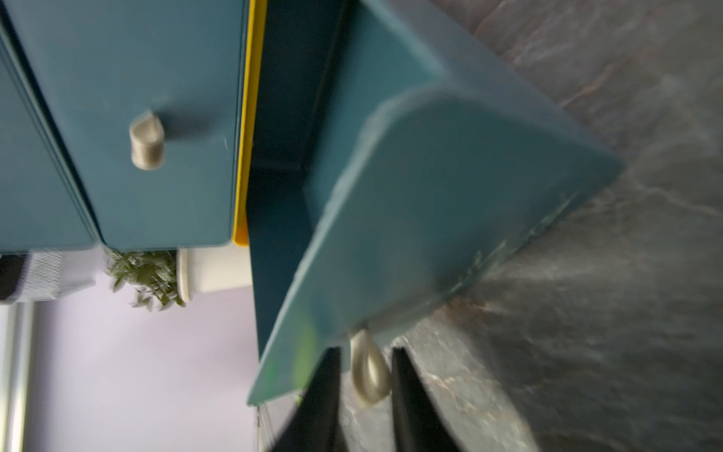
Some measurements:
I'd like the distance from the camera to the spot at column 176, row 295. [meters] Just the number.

0.432

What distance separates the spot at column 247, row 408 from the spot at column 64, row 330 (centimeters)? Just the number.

37.6

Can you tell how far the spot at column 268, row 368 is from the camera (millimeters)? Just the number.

94

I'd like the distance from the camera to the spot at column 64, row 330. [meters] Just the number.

0.460

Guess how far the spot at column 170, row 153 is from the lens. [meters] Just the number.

0.133

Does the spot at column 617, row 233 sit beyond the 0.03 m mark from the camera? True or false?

True

